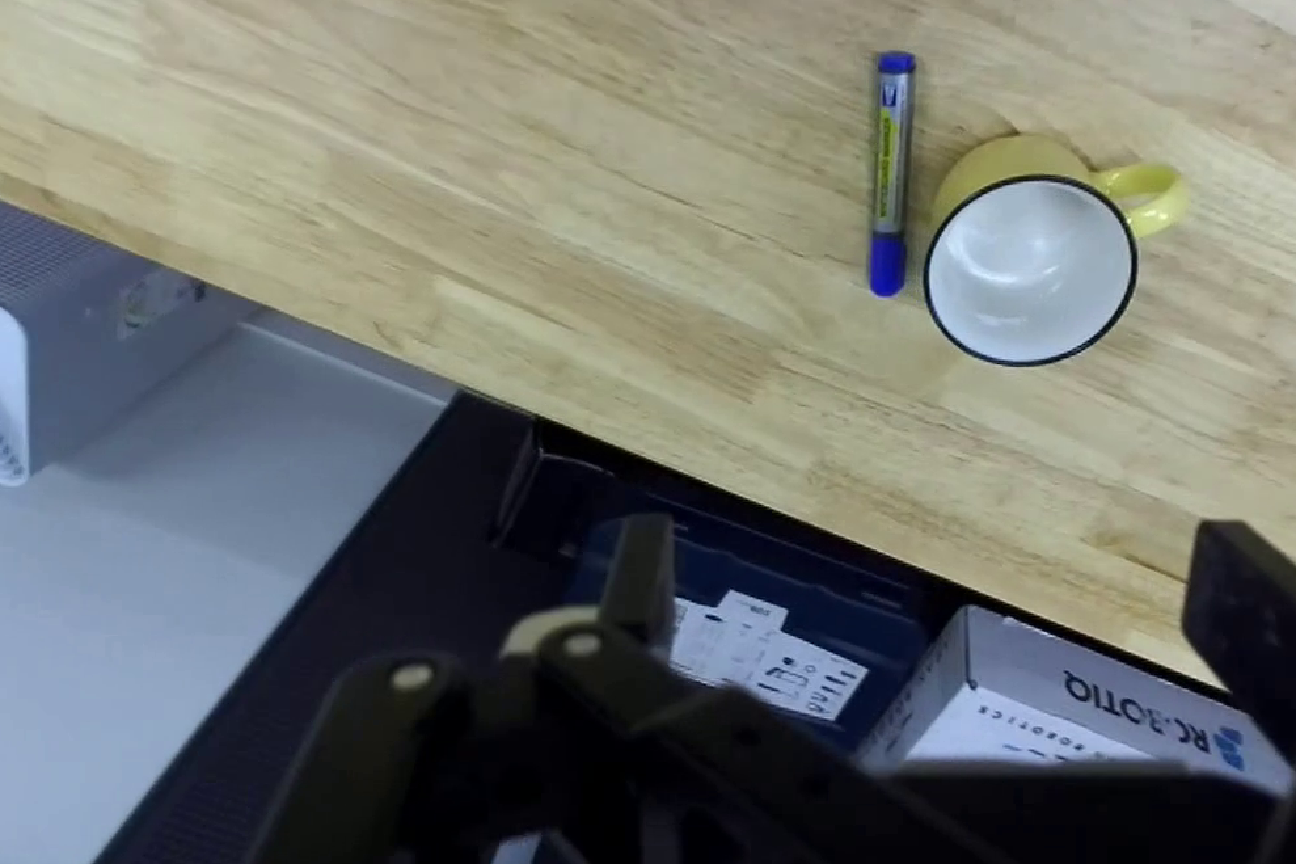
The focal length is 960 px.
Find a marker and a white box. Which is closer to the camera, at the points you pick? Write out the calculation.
Marker: pixel (890, 161), depth ≈ 49.2 cm
White box: pixel (1092, 699), depth ≈ 103.3 cm
Compare the depths: 49.2 < 103.3
Closer to the camera: marker
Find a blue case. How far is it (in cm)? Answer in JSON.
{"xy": [882, 648], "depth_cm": 113.1}
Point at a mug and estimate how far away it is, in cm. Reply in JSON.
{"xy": [1030, 273], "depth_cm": 49.0}
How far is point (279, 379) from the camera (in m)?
1.322
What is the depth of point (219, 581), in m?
1.060
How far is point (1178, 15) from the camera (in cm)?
45.7
